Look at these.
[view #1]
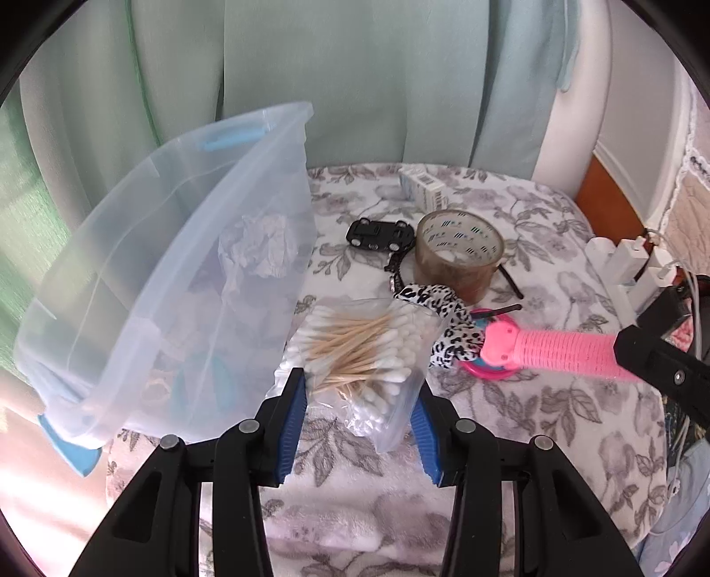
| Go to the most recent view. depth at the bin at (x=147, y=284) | 0.078 m. |
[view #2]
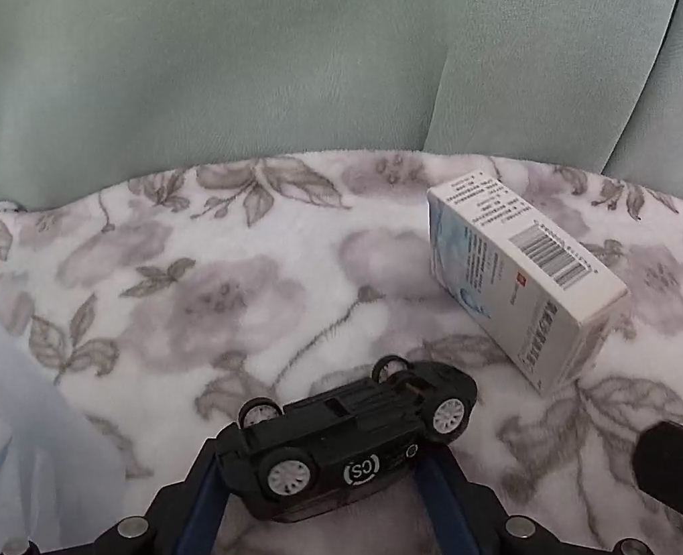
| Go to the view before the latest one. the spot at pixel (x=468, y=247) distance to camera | 0.278 m. |
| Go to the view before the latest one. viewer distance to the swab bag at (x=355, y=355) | 0.120 m. |
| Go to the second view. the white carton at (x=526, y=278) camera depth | 0.109 m. |
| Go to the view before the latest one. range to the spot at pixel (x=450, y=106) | 0.281 m. |
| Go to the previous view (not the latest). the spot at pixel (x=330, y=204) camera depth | 0.364 m. |
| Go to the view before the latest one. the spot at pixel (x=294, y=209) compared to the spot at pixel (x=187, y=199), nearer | The spot at pixel (x=294, y=209). |
